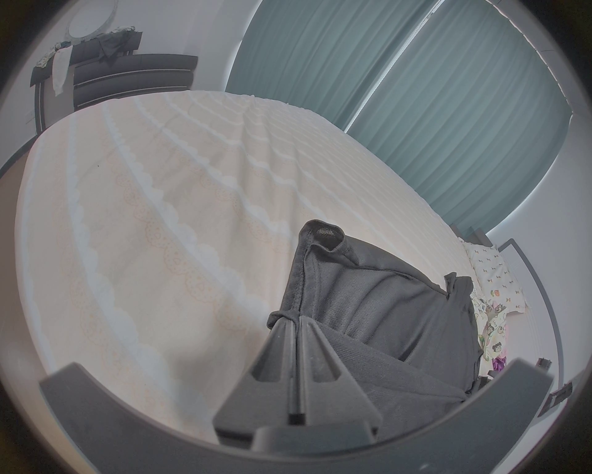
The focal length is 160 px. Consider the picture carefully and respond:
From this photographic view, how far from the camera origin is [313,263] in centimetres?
15.2

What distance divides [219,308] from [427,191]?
1.787 meters

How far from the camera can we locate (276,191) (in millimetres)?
205

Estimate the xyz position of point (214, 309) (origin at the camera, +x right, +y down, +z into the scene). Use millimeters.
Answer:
(-57, 50, 98)

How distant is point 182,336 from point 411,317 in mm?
260

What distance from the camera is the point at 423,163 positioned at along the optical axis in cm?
110.6

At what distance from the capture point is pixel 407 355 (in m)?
0.136

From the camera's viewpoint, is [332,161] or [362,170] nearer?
[332,161]

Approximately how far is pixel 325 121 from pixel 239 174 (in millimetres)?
1086

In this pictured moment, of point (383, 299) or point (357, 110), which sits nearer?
point (383, 299)

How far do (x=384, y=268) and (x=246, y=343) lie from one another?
0.631 feet

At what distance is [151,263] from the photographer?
9.3 centimetres

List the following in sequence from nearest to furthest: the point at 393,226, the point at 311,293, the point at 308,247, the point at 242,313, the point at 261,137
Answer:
the point at 242,313
the point at 311,293
the point at 308,247
the point at 261,137
the point at 393,226

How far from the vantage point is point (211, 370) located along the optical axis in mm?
75

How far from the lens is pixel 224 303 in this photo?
10.4 centimetres

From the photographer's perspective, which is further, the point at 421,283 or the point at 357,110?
the point at 357,110

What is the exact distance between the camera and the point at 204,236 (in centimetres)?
12.6

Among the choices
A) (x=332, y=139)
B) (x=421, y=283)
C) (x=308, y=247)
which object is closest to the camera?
(x=308, y=247)

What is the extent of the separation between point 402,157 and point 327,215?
148.0 cm

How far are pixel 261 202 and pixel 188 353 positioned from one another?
15.8 cm

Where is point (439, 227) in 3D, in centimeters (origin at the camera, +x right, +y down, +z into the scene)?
(81.8, -5.4, 71.2)

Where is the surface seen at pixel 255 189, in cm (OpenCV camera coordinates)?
(-5.0, -6.0, 19.2)

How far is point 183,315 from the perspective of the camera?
0.086 m
